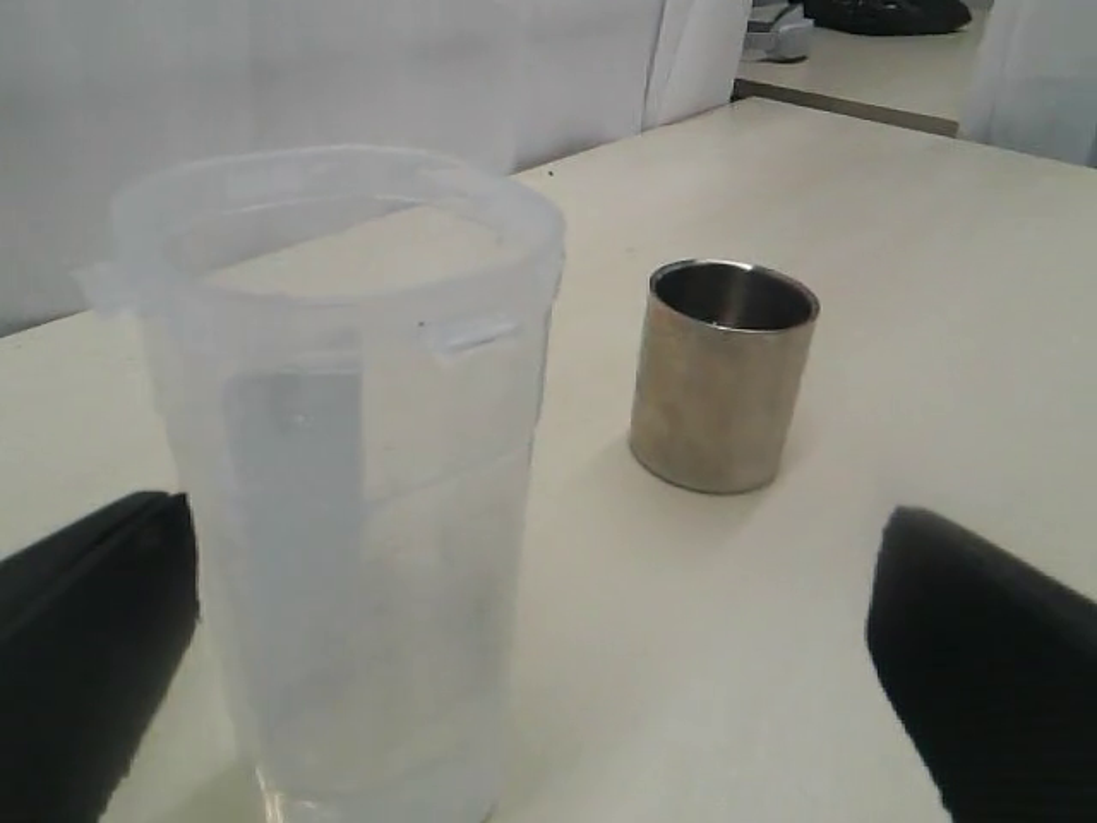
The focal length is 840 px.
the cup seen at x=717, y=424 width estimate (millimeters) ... 64
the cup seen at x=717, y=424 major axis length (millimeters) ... 103
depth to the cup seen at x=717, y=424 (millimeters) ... 340
